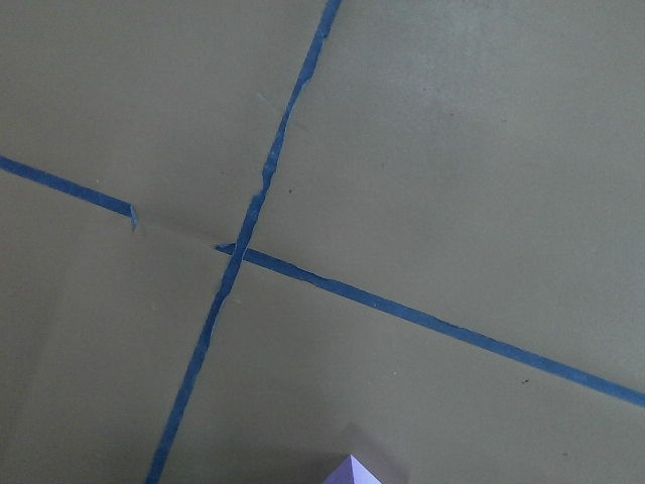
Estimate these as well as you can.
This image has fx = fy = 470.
**Question:** What's the distance from my viewpoint to the spot at (102,284) in millimetres? Just the number.
**Answer:** 362

**Question:** Checking: how far is the spot at (600,55) from my camera right now in millimetres? Just the number.
**Answer:** 359

**Question:** How far would I have to move to get from the spot at (600,55) to the spot at (102,284) in a straight line in millimetres? Just the number.
**Answer:** 425

**Question:** So how far away from us is the spot at (526,36) in this picture in millimetres? Just the number.
**Answer:** 359

**Question:** What's the distance to the spot at (402,234) from the camera position in millimetres? Just the number.
**Answer:** 360

**Question:** How far is the spot at (329,30) from me, looking through this camera in millimetres? Just the number.
**Answer:** 360

**Question:** Tell me the distance from the camera to the spot at (246,145). Answer in millimetres. Just the number.
**Answer:** 361

